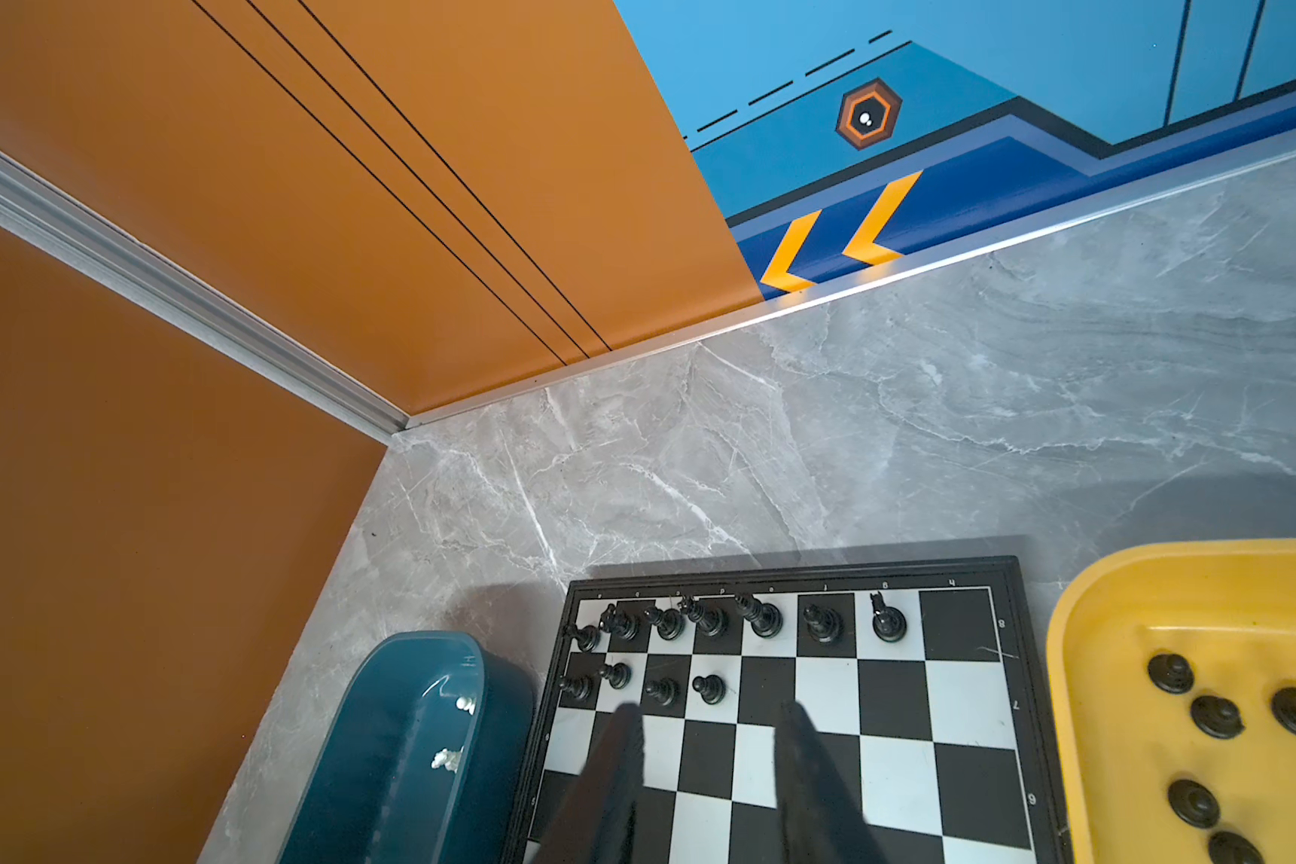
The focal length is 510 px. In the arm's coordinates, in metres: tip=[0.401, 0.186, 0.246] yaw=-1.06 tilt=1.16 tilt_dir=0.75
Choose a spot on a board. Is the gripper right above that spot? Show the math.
Board: pixel (926, 710)
Where the gripper would land: (909, 789)
Gap right in the image ≈ 0.016 m
Gap up in the image ≈ 0.031 m
Image right, in the arm's axes = (cos(yaw), sin(yaw)) = (cos(-1.06), sin(-1.06)) = (0.489, -0.872)
Image up, in the arm's axes = (-sin(yaw), cos(yaw)) = (0.872, 0.489)
Move = gap right * image right + gap up * image up = 0.016 * (0.489, -0.872) + 0.031 * (0.872, 0.489) = (0.035, 0.001) m
New position = tip + move = (0.401, 0.186) + (0.035, 0.001) = (0.436, 0.187) m
Length of the move = sqrt(0.035^2 + 0.001^2) = 0.035 m
Lined up (within 0.02 m)? 0.035 >= 0.02, so no
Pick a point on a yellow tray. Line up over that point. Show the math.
Yellow tray: pixel (1277, 613)
Where the gripper would land: (909, 789)
Gap right in the image ≈ 0.165 m
Gap up in the image ≈ 0.053 m
Image right, in the arm's axes = (cos(yaw), sin(yaw)) = (cos(-1.06), sin(-1.06)) = (0.489, -0.872)
Image up, in the arm's axes = (-sin(yaw), cos(yaw)) = (0.872, 0.489)
Move = gap right * image right + gap up * image up = 0.165 * (0.489, -0.872) + 0.053 * (0.872, 0.489) = (0.127, -0.118) m
New position = tip + move = (0.401, 0.186) + (0.127, -0.118) = (0.528, 0.068) m
Length of the move = sqrt(0.127^2 + (-0.118)^2) = 0.173 m
Lined up to begin with (within 0.02 m)? 0.173 >= 0.02, so no
